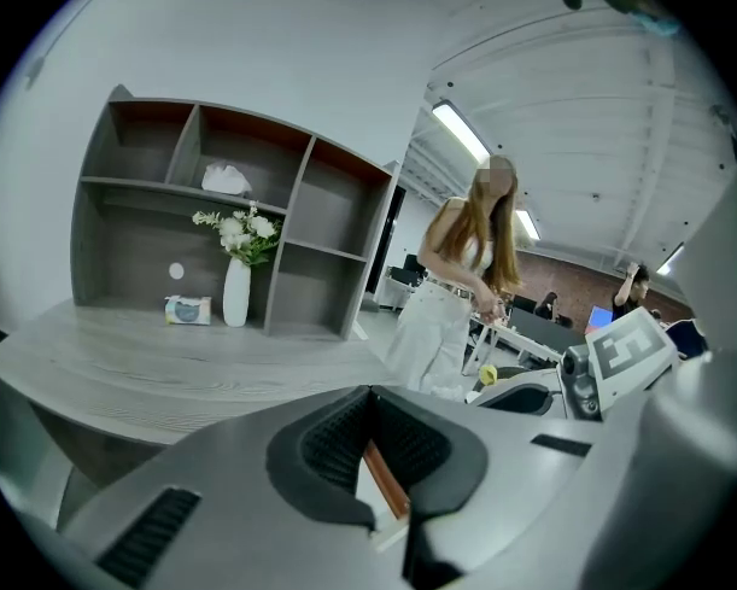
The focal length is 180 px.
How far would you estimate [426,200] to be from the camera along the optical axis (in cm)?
368.1

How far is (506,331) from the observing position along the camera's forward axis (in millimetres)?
1672

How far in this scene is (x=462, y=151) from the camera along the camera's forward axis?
195.2 centimetres

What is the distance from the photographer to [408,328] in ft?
2.538

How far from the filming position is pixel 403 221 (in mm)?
3628

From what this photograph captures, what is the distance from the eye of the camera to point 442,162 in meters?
2.350

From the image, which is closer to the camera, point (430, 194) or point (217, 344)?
point (217, 344)

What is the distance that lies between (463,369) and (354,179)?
94.88 inches

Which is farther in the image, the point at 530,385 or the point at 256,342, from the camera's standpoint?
the point at 256,342

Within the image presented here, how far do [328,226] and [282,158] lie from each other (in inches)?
9.81

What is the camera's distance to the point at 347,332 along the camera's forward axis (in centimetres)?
59.4

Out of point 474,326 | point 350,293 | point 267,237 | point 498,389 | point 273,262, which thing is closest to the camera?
point 498,389

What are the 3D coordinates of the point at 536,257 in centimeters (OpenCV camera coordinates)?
(422.8, -97.2, 360.3)

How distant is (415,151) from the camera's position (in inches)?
85.31

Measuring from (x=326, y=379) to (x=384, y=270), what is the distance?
3.466 m

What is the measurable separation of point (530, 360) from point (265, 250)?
4.018m

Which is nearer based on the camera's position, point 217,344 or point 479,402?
point 479,402

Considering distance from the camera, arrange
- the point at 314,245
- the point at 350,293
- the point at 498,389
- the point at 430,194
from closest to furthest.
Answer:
the point at 498,389 → the point at 314,245 → the point at 350,293 → the point at 430,194

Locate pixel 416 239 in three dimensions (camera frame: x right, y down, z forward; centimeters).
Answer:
(106.7, -123.6, 388.3)

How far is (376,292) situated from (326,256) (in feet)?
10.520

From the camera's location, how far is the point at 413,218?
146.00 inches

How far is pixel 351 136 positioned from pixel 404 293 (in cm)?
369.8

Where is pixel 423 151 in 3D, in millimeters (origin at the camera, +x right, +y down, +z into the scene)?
(775, -2027, 2131)
